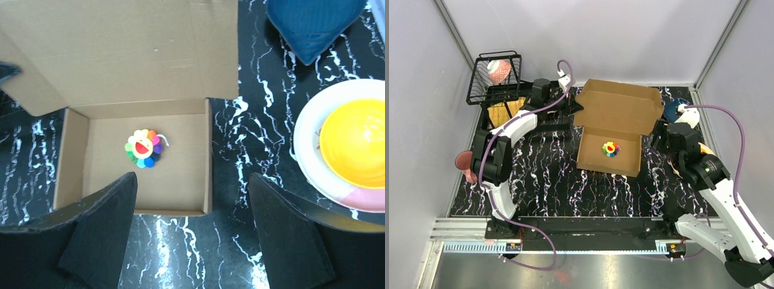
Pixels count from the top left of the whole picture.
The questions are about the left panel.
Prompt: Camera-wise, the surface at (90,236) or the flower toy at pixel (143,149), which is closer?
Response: The surface at (90,236).

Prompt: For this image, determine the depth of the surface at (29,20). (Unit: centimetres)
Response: 27.8 cm.

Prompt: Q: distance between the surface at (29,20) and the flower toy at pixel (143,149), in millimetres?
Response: 240 mm.

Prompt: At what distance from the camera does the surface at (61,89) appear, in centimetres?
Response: 38.8 cm.

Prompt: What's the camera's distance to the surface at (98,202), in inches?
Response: 3.7 in.

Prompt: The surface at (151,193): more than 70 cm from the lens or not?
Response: No.

